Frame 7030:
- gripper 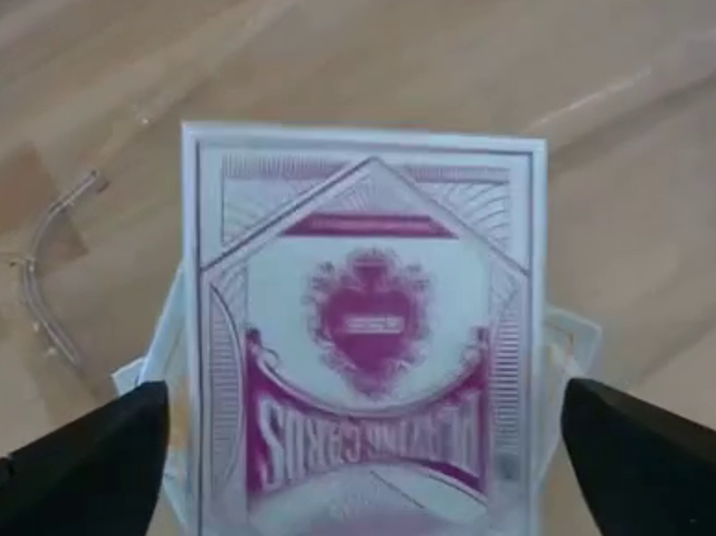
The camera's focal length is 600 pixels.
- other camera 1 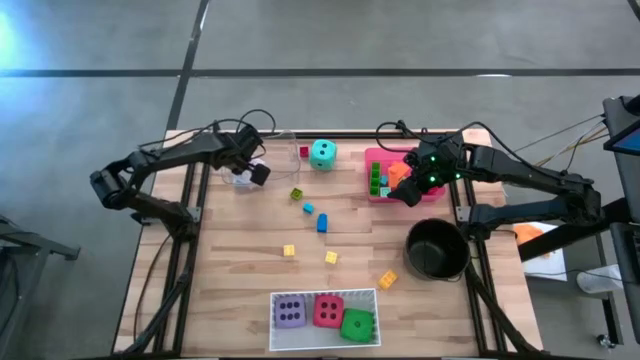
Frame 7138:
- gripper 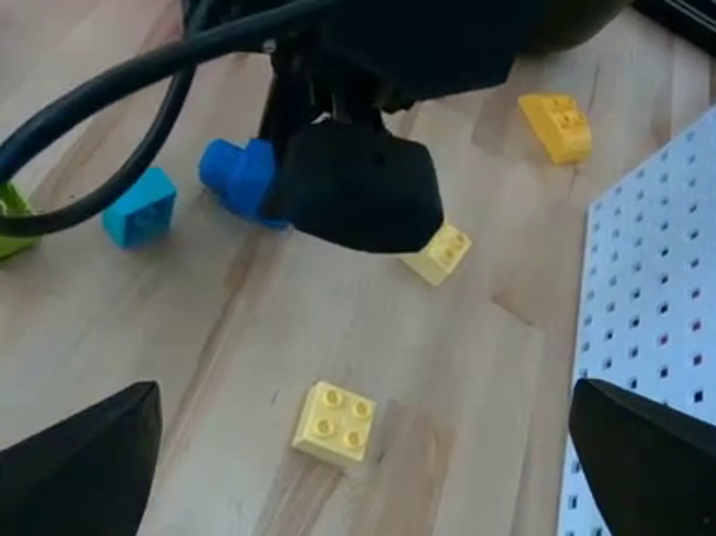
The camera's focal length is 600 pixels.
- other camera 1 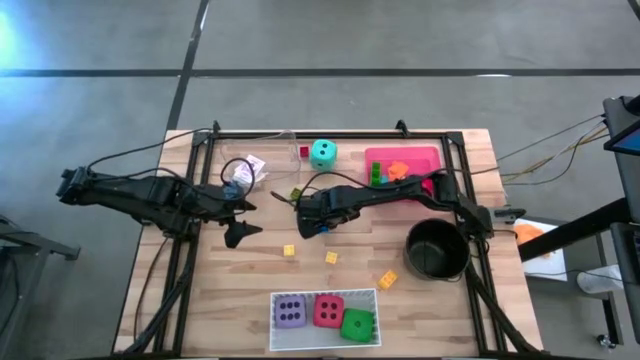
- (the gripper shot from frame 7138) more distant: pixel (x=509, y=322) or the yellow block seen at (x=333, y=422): pixel (x=509, y=322)
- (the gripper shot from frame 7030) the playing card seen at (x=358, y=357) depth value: 4.3 inches
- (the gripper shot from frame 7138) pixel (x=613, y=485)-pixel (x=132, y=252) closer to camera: pixel (x=613, y=485)
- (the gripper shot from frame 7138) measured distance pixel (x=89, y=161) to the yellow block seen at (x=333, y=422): 7.7 inches
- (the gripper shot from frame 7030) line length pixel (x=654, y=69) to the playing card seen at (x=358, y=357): 5.0 inches
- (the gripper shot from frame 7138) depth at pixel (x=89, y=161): 12.8 inches
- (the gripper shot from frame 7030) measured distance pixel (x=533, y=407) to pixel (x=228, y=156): 2.9 inches
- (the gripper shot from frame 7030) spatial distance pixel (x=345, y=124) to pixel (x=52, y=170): 3.4 inches
